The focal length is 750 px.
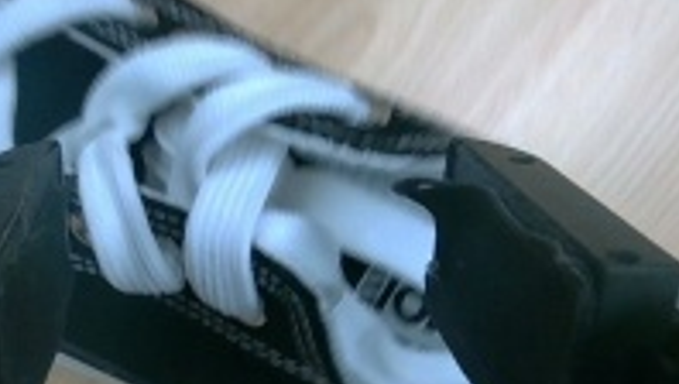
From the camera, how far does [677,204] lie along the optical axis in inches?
8.39

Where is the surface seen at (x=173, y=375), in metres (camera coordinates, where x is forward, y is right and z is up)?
(0.172, -0.039, -0.044)

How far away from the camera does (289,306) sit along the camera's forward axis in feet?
0.533

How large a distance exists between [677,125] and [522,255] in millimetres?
140

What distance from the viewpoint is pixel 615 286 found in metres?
0.080

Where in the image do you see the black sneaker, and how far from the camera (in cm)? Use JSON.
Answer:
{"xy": [214, 378], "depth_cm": 17.3}

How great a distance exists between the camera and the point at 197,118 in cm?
15.1

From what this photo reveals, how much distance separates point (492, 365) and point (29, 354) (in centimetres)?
5.8

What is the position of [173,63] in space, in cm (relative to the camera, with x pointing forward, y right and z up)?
(15.3, -3.5, 2.7)

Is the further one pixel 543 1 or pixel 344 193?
pixel 543 1

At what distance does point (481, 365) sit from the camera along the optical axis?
0.336 feet

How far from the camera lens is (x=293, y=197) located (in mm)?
161

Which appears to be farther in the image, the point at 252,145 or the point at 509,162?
the point at 252,145

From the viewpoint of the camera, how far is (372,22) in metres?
0.199

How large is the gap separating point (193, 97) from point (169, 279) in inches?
1.56

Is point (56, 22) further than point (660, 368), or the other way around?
point (56, 22)

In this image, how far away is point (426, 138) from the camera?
0.544 feet
